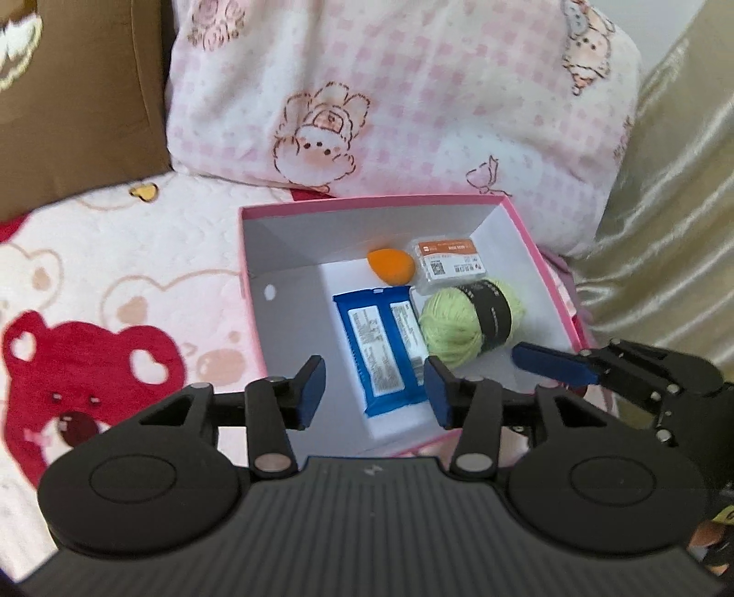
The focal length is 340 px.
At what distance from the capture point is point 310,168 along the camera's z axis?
1.201 ft

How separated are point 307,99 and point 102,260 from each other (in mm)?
275

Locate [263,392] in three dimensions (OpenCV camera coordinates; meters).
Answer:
(-0.030, 0.030, 0.090)

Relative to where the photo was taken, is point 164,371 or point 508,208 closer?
point 164,371

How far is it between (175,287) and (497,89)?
40.6cm

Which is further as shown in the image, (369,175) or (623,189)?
(623,189)

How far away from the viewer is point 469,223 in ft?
1.266

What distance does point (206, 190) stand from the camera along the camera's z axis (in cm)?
36.0

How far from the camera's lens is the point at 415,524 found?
45 mm

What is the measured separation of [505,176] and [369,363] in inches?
10.77

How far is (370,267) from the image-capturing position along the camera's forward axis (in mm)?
382

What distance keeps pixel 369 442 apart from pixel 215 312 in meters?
0.190

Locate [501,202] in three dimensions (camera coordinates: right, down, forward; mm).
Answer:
(148, -94, 360)

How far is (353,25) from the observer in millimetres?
270

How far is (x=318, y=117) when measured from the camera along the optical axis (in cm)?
32.9

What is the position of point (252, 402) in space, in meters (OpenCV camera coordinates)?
(-0.031, 0.031, 0.084)

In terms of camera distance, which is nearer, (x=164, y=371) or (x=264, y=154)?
(x=164, y=371)

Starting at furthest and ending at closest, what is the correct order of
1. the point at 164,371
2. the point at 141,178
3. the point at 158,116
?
the point at 141,178 > the point at 158,116 > the point at 164,371

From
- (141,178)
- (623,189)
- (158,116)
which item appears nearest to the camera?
(158,116)

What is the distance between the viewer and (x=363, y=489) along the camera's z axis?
0.053 metres

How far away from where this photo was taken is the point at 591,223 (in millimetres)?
458

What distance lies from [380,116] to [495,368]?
0.302 metres

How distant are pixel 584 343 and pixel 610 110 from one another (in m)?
0.332
